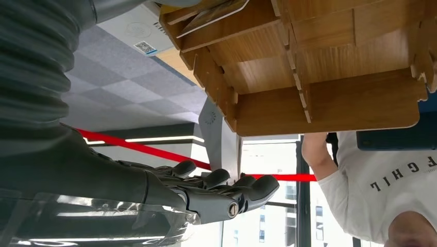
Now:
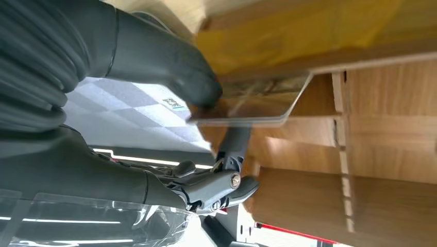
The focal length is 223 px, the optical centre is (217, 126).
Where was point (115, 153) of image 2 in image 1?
[90, 139]
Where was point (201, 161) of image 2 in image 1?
[180, 132]
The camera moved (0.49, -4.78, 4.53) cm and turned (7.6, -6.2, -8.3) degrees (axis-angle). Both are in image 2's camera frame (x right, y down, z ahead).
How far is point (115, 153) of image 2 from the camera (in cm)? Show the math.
In image 1: (90, 139)
Lens distortion: small
With the camera's turn undone = (90, 139) rotated by (-7.6, 6.2, 8.3) degrees = (116, 151)
Disparity in y = 151 - 153 = -2 px, too small to triangulate
Depth ≈ 552.7 cm
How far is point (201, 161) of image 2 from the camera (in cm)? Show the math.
In image 1: (180, 132)
Lens distortion: small
With the camera's turn undone = (180, 132) rotated by (-7.6, 6.2, 8.3) degrees = (202, 158)
Disparity in y = 158 - 161 = -3 px, too small to triangulate
Depth ≈ 374.9 cm
